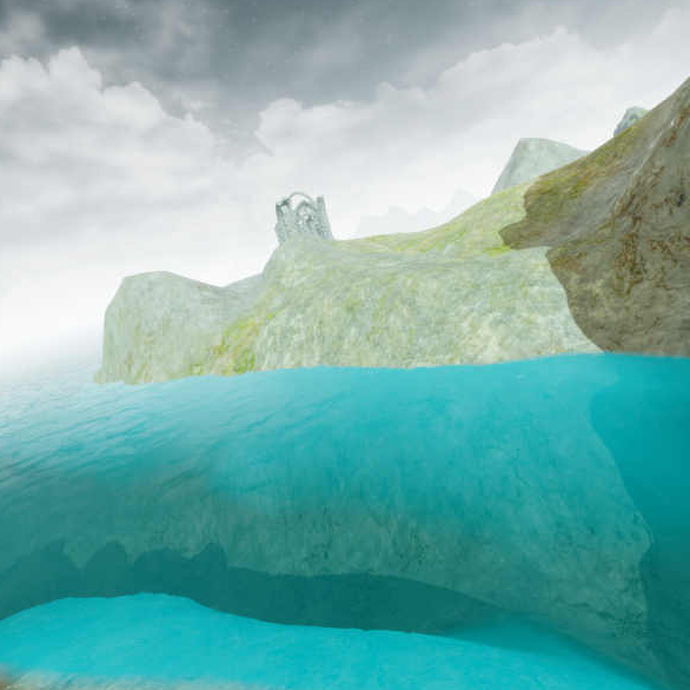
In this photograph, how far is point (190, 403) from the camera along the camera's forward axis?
25814mm

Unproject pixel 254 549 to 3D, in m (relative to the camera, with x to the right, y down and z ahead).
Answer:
(-4.06, 9.17, 16.88)

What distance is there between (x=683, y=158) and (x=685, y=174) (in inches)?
27.3

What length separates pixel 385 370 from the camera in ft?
59.7

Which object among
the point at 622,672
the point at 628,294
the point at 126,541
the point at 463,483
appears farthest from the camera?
the point at 126,541

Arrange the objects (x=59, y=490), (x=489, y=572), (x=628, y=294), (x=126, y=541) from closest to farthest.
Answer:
1. (x=489, y=572)
2. (x=628, y=294)
3. (x=126, y=541)
4. (x=59, y=490)

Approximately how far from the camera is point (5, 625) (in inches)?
411

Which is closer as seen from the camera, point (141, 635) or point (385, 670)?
point (385, 670)

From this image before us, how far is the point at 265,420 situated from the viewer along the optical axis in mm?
21097

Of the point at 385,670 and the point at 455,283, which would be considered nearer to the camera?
the point at 385,670

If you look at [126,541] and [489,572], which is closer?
[489,572]

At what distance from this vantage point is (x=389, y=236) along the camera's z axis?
35511 millimetres

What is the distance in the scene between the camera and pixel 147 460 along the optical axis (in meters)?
24.2

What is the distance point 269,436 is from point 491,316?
40.8 ft

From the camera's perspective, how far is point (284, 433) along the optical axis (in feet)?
62.9

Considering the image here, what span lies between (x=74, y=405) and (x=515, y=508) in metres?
39.0

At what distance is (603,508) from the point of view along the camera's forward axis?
11.5 meters

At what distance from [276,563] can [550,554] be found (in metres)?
10.5

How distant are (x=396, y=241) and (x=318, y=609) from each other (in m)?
28.1

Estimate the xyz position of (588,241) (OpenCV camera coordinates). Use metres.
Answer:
(10.74, -4.56, 16.78)

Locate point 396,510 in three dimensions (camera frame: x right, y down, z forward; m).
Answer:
(1.97, 6.42, 14.64)

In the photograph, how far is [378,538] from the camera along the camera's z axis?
14.9 m

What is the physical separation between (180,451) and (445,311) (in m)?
18.3
